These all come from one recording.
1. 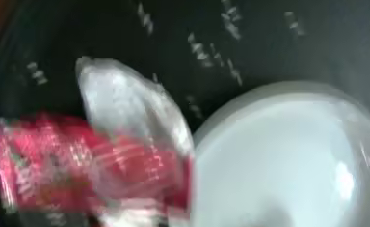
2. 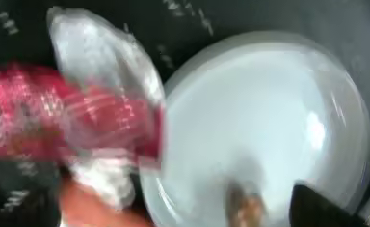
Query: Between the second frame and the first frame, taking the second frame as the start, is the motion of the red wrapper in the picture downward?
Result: Yes.
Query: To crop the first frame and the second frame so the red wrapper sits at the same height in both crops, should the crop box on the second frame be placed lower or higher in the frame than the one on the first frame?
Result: Higher.
